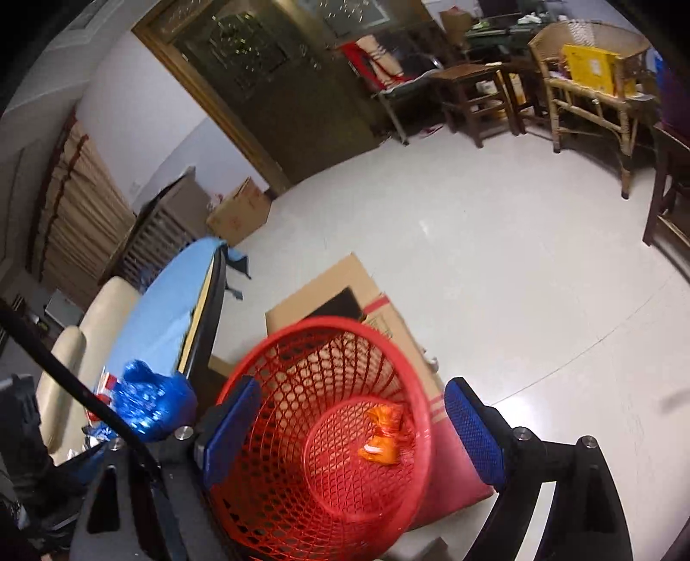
(1) distance camera point x=450, y=452
Solution: Depth: 231 millimetres.
(2) distance camera point x=218, y=200
Solution: It's about 2194 millimetres away.
(3) Compared with point x=283, y=522, is point x=361, y=383 farther from the camera? (yes/no)
Solution: Yes.
